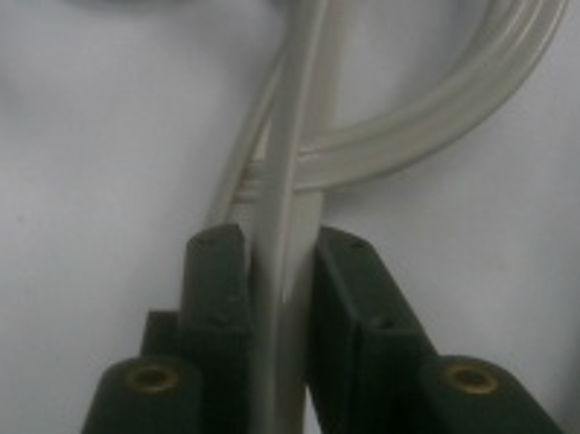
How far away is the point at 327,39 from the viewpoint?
0.12 m

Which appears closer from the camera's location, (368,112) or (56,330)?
(56,330)

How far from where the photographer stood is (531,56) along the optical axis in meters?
0.13

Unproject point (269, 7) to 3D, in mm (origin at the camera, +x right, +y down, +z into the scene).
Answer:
(-5, -51, 156)

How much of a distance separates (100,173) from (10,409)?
0.05 metres

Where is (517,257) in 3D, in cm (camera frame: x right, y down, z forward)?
(5.0, 0.9, 14.8)

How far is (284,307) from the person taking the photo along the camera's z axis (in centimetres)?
9.6

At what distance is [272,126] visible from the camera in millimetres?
115

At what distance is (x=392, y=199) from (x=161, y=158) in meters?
0.05

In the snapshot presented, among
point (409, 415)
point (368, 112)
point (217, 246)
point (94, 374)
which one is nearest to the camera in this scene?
point (409, 415)

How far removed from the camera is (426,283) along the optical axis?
143 mm

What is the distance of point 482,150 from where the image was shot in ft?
0.50

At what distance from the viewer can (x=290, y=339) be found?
0.09 meters

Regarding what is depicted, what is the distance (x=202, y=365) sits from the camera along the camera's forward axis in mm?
74

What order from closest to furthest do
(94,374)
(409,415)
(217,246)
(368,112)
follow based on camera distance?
(409,415) < (217,246) < (94,374) < (368,112)

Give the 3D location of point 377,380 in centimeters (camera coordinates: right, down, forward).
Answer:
(1.0, 1.9, 7.6)

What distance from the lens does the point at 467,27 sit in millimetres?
161

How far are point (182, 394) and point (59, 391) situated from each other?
0.235 ft

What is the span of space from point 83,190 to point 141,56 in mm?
35

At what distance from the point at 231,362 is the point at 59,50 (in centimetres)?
10.2

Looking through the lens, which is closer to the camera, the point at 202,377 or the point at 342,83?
the point at 202,377

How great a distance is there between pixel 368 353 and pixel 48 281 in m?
0.08

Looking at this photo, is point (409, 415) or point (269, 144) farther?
point (269, 144)
